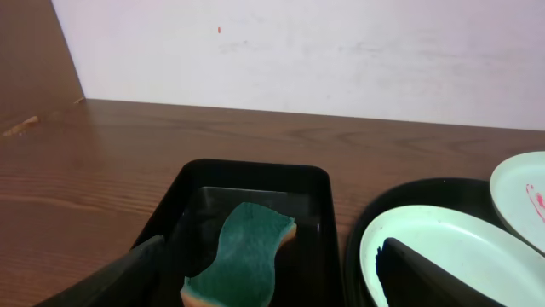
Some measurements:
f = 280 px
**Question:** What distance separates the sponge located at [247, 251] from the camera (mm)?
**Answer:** About 257 mm from the camera.

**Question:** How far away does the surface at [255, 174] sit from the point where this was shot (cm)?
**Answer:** Roughly 36.6 cm.

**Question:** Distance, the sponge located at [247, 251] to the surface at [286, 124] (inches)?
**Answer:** Approximately 13.7 in.

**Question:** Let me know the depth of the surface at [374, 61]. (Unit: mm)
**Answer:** Estimated at 536 mm.

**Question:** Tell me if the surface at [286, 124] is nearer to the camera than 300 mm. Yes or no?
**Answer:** No.

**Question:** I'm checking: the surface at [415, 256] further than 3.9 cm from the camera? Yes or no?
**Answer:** Yes.

